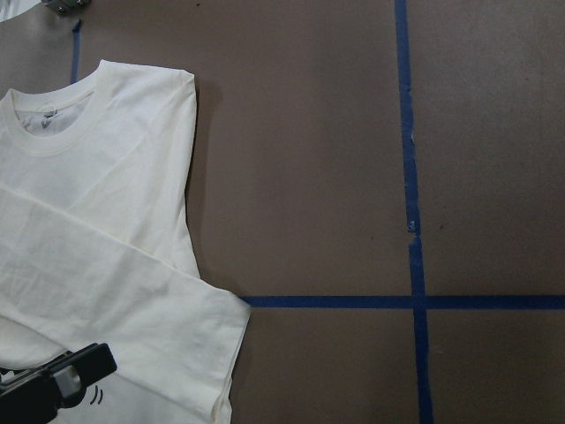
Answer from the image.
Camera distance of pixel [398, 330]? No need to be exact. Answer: 32 centimetres
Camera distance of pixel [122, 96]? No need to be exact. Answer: 48 centimetres
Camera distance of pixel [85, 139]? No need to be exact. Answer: 49 centimetres
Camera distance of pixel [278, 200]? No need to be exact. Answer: 38 centimetres
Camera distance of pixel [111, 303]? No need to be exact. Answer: 43 centimetres
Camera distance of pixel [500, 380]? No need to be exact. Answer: 29 centimetres
